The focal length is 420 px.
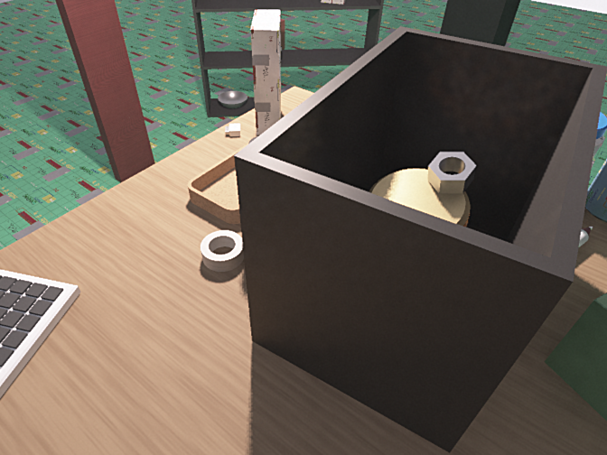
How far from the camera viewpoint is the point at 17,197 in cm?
179.4

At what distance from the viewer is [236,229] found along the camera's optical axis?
1.780 ft

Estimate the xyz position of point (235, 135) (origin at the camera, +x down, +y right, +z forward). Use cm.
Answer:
(-15.3, -11.4, 70.5)

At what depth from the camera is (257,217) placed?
300mm

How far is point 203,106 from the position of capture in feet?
7.97

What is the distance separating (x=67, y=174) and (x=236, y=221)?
5.628ft

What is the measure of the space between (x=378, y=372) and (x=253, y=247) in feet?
0.46

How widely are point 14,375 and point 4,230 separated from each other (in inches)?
61.56

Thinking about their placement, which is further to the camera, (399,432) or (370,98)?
(370,98)

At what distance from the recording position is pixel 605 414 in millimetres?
377

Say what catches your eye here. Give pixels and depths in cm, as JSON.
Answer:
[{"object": "box", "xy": [266, 68], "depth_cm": 63.5}, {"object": "nut", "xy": [454, 164], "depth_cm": 36.6}]

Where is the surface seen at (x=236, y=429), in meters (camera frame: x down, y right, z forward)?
(0.173, -0.058, 0.362)

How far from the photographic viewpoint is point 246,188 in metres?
0.29

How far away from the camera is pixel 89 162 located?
78.73 inches

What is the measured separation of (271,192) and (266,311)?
137mm

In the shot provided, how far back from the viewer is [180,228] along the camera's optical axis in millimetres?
541
